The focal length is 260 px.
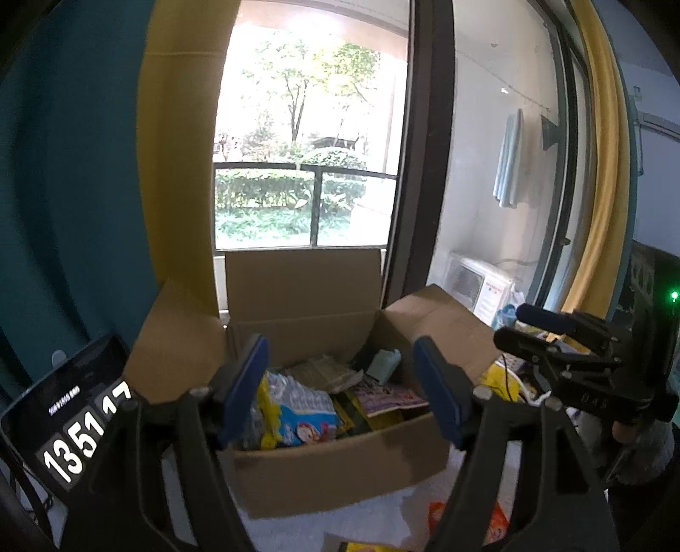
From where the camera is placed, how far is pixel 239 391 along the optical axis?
0.275 ft

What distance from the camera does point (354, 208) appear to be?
2.04 metres

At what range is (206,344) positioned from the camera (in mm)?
286

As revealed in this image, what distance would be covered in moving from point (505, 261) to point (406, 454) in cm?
211.8

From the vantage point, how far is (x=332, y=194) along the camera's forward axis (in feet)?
6.29

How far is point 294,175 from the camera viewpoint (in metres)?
1.73

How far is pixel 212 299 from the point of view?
34.2 centimetres

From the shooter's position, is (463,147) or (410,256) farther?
(463,147)

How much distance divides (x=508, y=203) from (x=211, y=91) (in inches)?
66.04

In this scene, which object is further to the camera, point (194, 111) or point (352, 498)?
point (352, 498)

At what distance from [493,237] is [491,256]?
0.574ft

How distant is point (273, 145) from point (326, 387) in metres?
1.69

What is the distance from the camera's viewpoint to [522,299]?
48.0 cm

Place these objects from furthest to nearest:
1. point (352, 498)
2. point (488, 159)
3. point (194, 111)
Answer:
point (488, 159) > point (352, 498) > point (194, 111)

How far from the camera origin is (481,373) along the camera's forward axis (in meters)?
0.28

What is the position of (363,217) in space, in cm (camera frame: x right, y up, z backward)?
(21.1, 47.1, -211.0)

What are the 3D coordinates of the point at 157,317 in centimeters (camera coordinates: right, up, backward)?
(-19.5, -4.7, -23.1)

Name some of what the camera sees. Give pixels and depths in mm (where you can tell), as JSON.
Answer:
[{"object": "dark clock display", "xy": [72, 429]}, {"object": "open cardboard box", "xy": [336, 463], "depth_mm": 206}]
